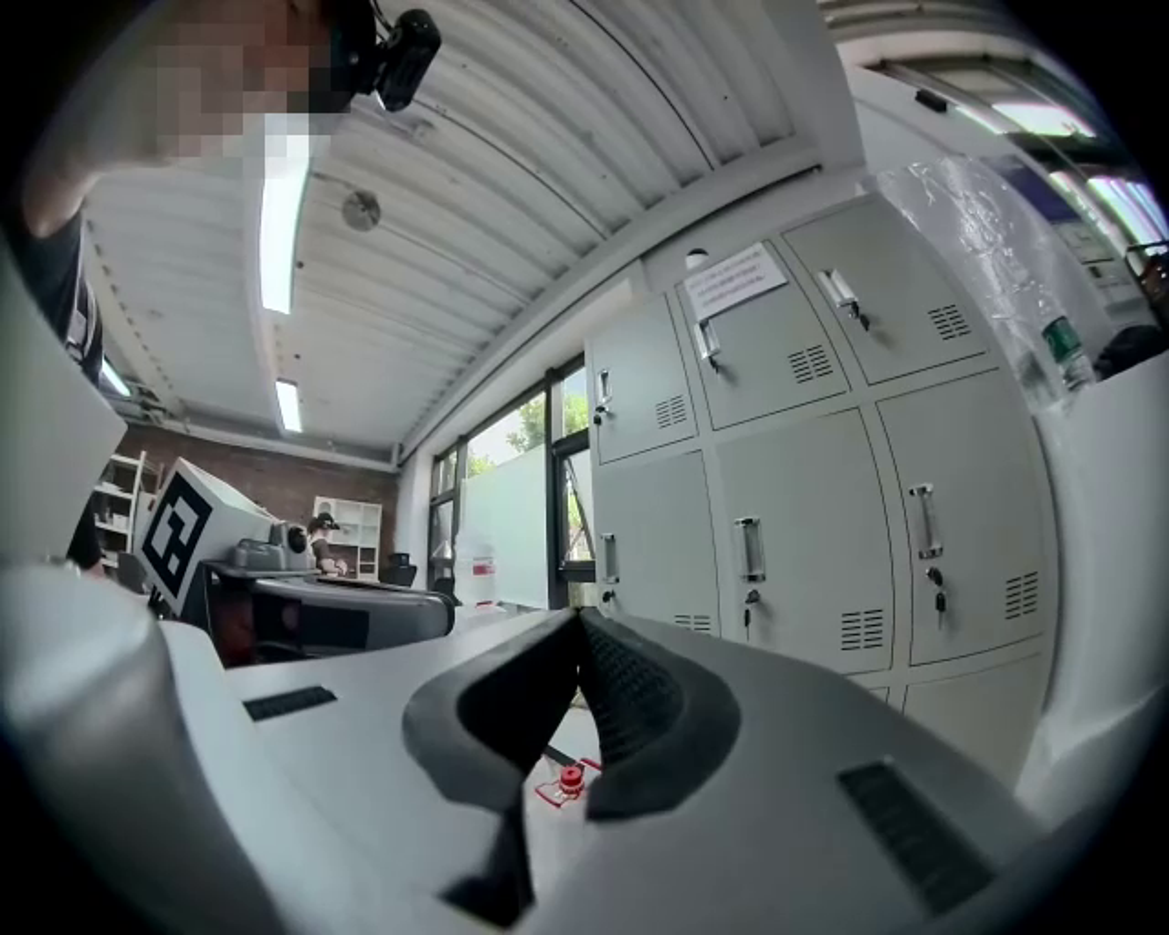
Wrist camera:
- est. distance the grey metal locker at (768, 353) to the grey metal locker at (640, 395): 0.296 m
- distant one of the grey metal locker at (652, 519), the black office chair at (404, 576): the black office chair
